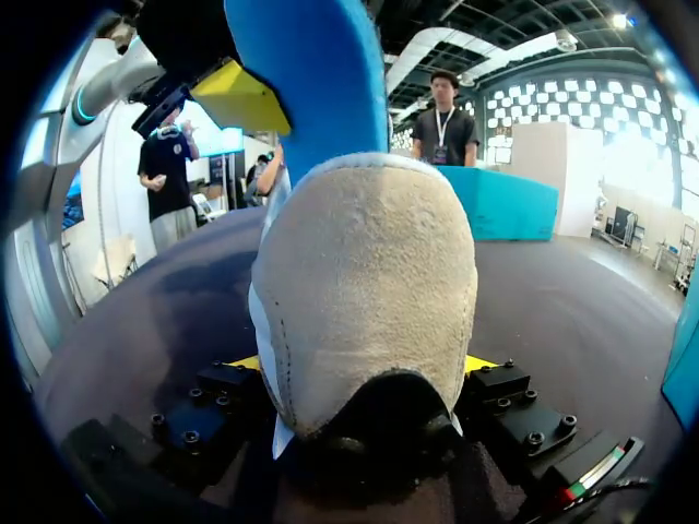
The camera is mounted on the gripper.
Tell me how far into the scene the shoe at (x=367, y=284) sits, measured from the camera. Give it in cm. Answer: 5.4
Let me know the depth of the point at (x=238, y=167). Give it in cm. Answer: 385.3
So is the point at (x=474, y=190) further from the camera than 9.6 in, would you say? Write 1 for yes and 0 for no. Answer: 1
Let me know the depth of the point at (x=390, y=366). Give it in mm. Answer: 53
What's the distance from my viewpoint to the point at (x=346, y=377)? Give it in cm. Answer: 5.3
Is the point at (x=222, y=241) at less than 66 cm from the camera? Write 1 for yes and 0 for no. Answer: 1
